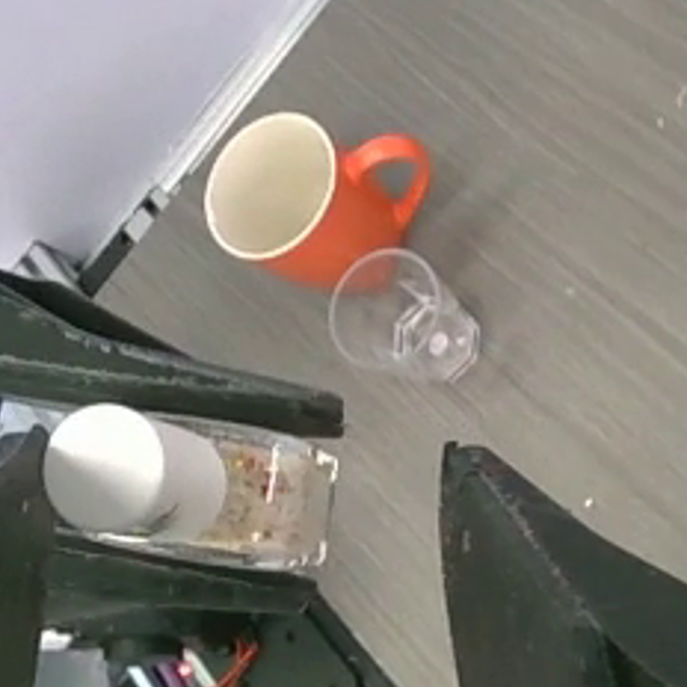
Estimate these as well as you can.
Is the claim 'the orange mug is nearer the camera than the bottle at [220, 493]' false? -> yes
Judging sizes from this photo as if everything were the same distance away, would you overestimate or underestimate the size of the orange mug relative to the bottle at [220, 493]? -> underestimate
